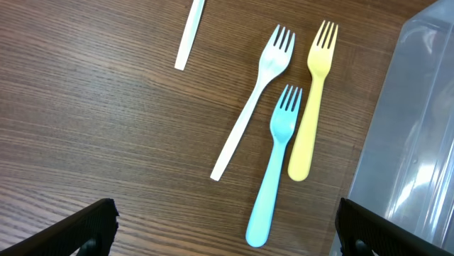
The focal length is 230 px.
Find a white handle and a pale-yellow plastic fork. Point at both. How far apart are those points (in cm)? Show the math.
White handle: at (238, 129), depth ≈ 22.6 cm
Pale-yellow plastic fork: at (322, 49), depth ≈ 23.3 cm
Difference across the image ≈ 11.8 cm
Depth difference = 23.3 - 22.6 = 0.7 cm
Straight-line distance = √(difference across the image² + depth difference²) = √(11.8² + 0.7²) = 11.8 cm
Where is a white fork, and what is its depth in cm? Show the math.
Pixel: (277, 54)
Opposite edges: (215, 179), (289, 30)
Size in the image = √((289 - 215)² + (179 - 30)²) = 166 px
Physical size ≈ 16.6 cm
Depth = focal length × physical size / size in the image = 230 × 16.6 / 166 = 23.0 cm
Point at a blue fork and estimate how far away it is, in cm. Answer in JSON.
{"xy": [284, 117], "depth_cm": 22.8}
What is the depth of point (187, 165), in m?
0.221
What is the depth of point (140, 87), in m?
0.217
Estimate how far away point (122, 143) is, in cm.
21.4
